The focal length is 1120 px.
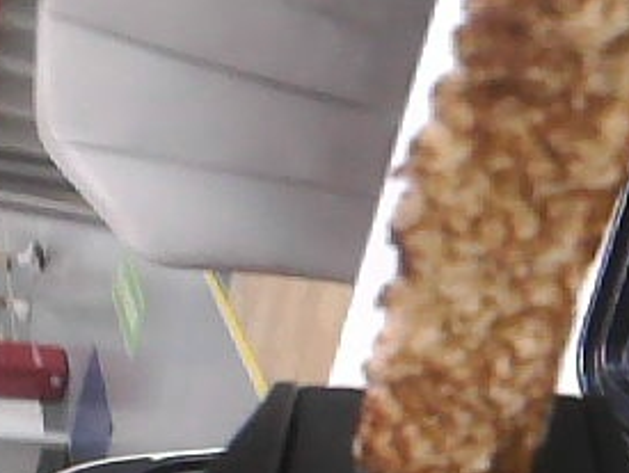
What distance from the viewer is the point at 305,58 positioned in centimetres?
144.8

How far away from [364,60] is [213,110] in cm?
20.4

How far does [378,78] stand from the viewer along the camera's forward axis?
146.6 centimetres

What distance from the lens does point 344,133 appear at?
1489 millimetres

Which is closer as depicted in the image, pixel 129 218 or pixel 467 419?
pixel 467 419

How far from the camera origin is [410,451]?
9.2 centimetres

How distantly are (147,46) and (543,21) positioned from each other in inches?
55.78

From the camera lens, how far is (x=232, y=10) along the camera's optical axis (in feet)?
4.605

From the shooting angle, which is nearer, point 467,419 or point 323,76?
point 467,419

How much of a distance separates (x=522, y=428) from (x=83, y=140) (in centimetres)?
138.9

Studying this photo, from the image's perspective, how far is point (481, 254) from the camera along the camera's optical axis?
8.5cm

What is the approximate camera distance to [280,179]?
1474mm

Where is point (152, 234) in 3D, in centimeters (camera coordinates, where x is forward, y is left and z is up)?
(138.9, 19.4, 0.3)

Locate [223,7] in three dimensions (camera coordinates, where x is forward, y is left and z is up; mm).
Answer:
(1402, 112, 282)

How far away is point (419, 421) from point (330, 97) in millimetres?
1412

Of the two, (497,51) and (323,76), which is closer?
(497,51)

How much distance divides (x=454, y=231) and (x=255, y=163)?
139.0 cm

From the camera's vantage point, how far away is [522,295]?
0.085 meters

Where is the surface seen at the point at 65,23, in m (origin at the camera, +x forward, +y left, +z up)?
(1.456, 0.310, 0.268)

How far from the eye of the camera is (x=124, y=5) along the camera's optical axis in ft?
4.668
